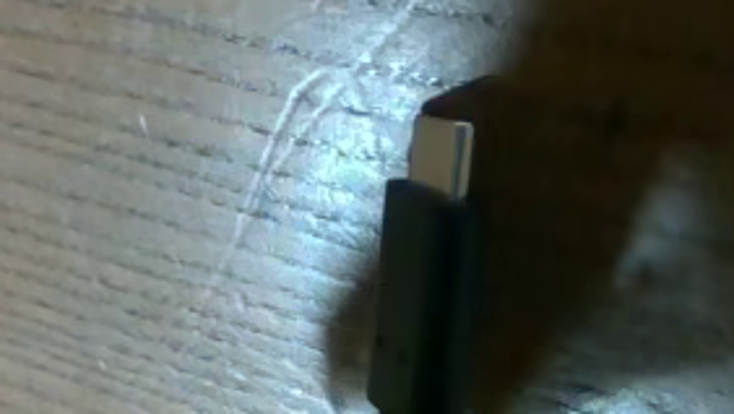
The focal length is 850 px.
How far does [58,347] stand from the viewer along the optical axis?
11.9 cm

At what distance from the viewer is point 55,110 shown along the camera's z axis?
9.7 centimetres

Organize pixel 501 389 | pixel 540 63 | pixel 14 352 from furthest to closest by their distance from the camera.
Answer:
pixel 14 352 → pixel 501 389 → pixel 540 63

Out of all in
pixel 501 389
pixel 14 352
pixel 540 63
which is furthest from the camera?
pixel 14 352

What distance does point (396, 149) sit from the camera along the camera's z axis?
0.085m

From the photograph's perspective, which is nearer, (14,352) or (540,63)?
(540,63)

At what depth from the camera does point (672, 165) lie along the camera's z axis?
77mm

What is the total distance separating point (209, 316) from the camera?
0.346 ft

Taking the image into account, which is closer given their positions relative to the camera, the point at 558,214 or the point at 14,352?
the point at 558,214

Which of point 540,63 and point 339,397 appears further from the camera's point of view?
point 339,397

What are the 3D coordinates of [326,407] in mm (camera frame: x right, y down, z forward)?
(-5, 25, 107)

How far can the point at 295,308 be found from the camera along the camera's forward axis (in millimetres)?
100

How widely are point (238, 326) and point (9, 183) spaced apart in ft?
0.113

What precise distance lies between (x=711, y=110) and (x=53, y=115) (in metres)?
0.071

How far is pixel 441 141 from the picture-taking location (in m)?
0.078

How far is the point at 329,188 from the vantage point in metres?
0.090

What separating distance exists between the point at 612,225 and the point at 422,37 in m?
0.026

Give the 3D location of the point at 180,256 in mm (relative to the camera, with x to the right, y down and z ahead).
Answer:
(-23, 6, 102)

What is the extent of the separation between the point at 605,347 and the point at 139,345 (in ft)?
0.197

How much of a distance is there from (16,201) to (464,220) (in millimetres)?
62

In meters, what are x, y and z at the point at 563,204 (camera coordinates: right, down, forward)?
(0.019, 0.000, 0.082)

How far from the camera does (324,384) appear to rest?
0.105 metres

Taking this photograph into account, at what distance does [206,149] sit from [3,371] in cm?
5.9
